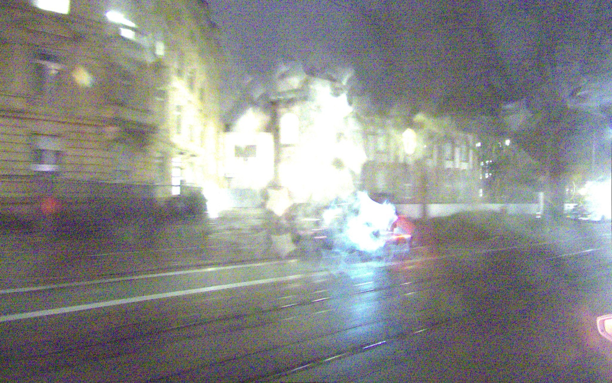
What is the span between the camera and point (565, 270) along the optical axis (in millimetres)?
6370

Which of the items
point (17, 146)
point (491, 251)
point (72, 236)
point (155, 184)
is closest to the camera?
point (491, 251)

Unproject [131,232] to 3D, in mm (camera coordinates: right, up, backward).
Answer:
(-6188, -1286, -10997)

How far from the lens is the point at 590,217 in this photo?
65.8 ft

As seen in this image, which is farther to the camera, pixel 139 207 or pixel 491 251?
pixel 139 207

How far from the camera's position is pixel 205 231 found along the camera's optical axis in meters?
11.6

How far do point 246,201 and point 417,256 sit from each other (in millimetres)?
28672

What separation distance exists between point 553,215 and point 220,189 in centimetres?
2941

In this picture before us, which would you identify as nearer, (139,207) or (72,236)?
(72,236)

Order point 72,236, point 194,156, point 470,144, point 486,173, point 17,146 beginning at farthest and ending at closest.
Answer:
point 486,173, point 470,144, point 194,156, point 17,146, point 72,236

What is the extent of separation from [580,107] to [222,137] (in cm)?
3314

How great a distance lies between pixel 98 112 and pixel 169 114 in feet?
19.4

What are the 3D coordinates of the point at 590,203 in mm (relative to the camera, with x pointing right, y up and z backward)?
(18904, -648, -20999)

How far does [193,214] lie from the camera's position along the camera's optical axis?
18.7m

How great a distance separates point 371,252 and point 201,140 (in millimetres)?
24887

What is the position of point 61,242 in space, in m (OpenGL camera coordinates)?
(-7.14, -1.35, -9.07)

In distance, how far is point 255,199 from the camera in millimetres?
35042

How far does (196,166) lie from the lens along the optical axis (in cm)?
2783

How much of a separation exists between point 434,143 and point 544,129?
10.1 meters

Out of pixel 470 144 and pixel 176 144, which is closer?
pixel 176 144

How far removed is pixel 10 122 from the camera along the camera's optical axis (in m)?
13.8

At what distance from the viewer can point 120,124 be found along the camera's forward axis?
15.6m

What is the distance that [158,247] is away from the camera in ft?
28.8
